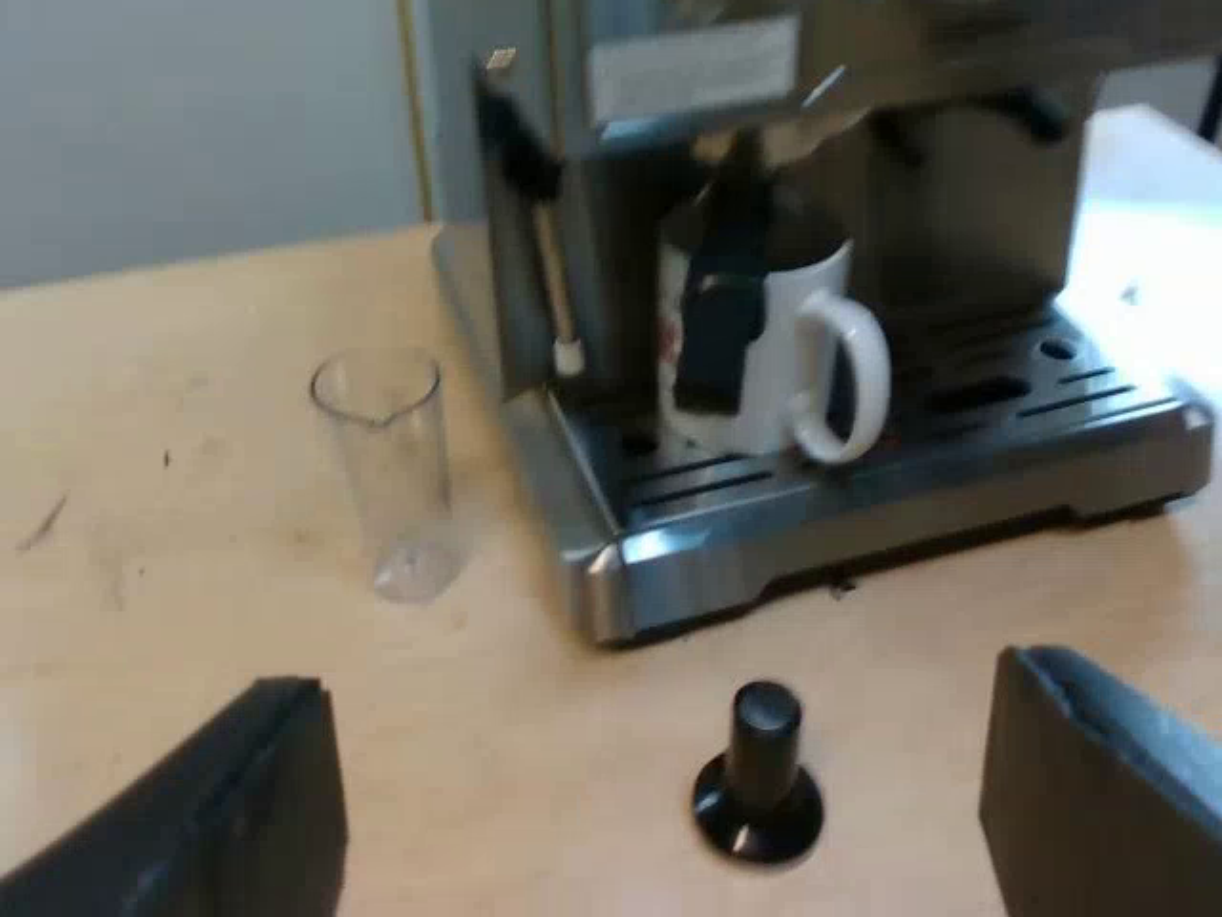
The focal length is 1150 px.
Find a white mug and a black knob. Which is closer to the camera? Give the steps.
White mug: pixel (808, 310), depth ≈ 46.5 cm
Black knob: pixel (757, 803), depth ≈ 41.8 cm
Compare the depths: 41.8 < 46.5
Answer: black knob
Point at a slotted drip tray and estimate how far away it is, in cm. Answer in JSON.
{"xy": [986, 383], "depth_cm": 55.8}
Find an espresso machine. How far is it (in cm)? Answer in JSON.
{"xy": [625, 85], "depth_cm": 36.1}
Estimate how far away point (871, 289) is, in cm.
58.4
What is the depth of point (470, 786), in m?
0.450
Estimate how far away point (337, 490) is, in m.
0.580
